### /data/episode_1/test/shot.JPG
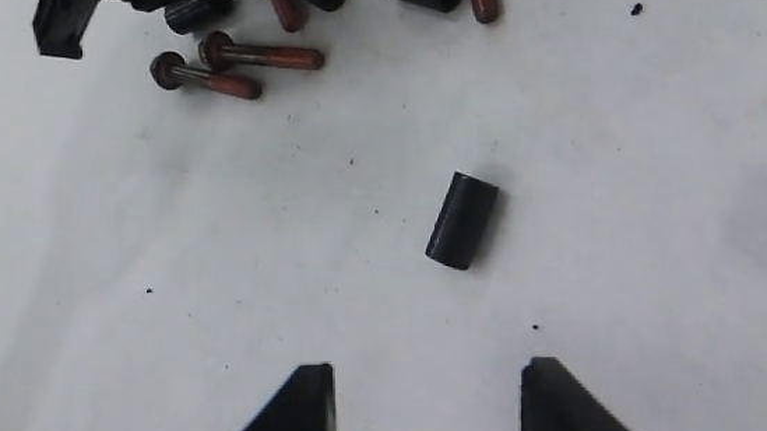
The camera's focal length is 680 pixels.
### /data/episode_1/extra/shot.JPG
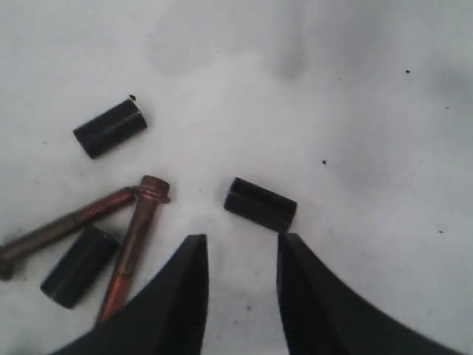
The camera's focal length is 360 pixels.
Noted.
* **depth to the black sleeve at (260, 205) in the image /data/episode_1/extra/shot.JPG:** 7.0 inches.
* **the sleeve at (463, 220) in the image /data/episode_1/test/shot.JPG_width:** 0.8 inches.
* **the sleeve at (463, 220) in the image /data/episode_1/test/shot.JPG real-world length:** 1.3 inches.
